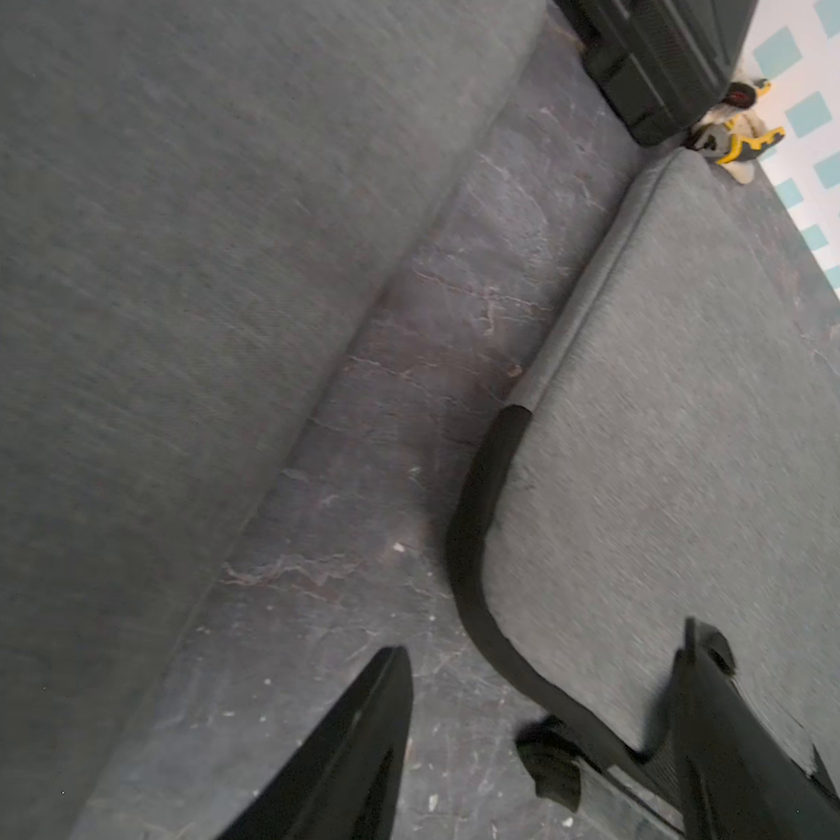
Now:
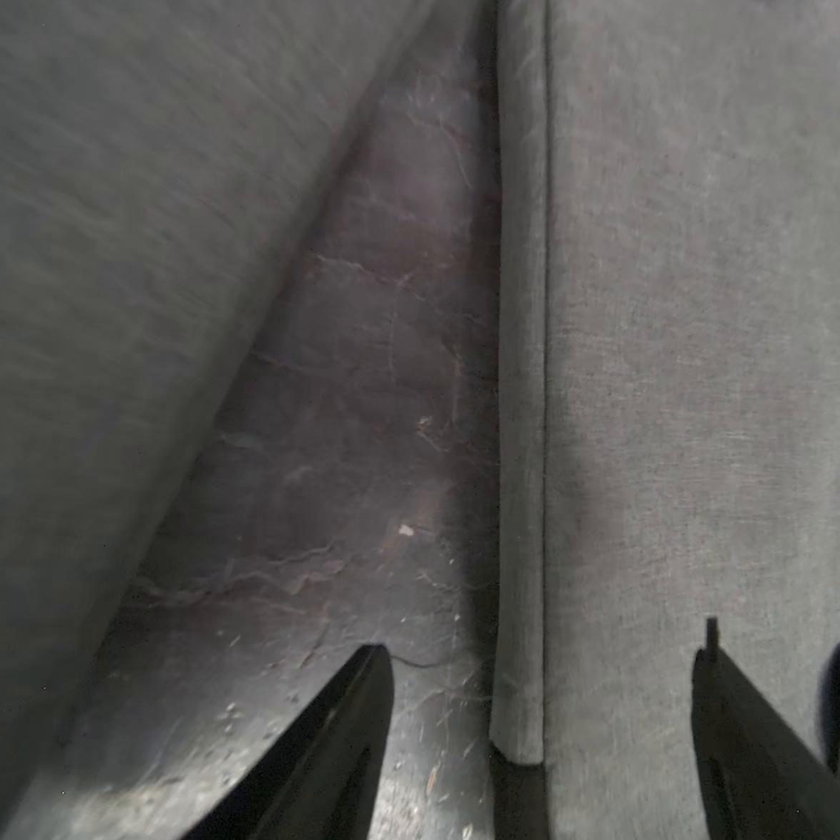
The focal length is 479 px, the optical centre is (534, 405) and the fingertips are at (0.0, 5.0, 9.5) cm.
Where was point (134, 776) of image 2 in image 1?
[204, 708]
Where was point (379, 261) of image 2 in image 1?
[391, 360]
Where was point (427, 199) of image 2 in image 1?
[423, 322]
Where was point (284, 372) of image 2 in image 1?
[325, 431]
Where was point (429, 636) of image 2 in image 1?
[411, 630]
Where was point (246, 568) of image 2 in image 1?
[290, 563]
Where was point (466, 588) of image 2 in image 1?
[439, 595]
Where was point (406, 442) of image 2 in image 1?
[402, 483]
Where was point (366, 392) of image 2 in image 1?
[377, 447]
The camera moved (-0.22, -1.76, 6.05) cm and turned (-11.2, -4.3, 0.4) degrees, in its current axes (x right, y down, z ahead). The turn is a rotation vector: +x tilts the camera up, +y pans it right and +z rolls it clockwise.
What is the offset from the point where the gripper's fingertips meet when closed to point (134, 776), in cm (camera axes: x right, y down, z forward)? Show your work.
Same point in image 1: (204, 708)
Lens distortion: small
Corrected for the turn = (204, 708) rotated by (11.2, 4.3, -0.4) degrees = (283, 582)
Shift in y = 582 − 776 = -194 px
Pixels from centre = 582 − 405 = 177 px
Depth = (focal length × move down − pixels from centre × move ahead) / shift = (479 × (-1.76) − 177 × 6.05) / (-194) = (-843.04 − 1070.85) / (-194) = -1913.89 / (-194) = 9.9 cm
Right of the camera ≈ -8.3 cm
Down from the camera ≈ 7.2 cm
Offset = (right, down, depth) − fingertips = (-8.3, 7.2, 9.9) − (0.0, 5.0, 9.5) = (-8.3, 2.2, 0.4) cm
Would closing now pinch that exact spot? no
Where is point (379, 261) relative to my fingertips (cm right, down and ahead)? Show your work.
Same point in image 1: (391, 360)
Lens distortion: small
Corrected for the turn = (391, 360) rotated by (11.2, 4.3, -0.4) degrees = (424, 265)
Shift in x = 424 − 379 = 45 px
Pixels from centre = 424 − 534 = -110 px
Depth = (focal length × move right − pixels from centre × move ahead) / shift = (479 × (-0.22) − (-110) × 6.05) / 45 = (-105.38 − (-665.5)) / 45 = 560.12 / 45 = 12.4 cm
Right of the camera ≈ -4.1 cm
Down from the camera ≈ -3.5 cm
Offset = (right, down, depth) − fingertips = (-4.1, -3.5, 12.4) − (0.0, 5.0, 9.5) = (-4.1, -8.5, 2.9) cm
Would closing now pinch that exact spot? no
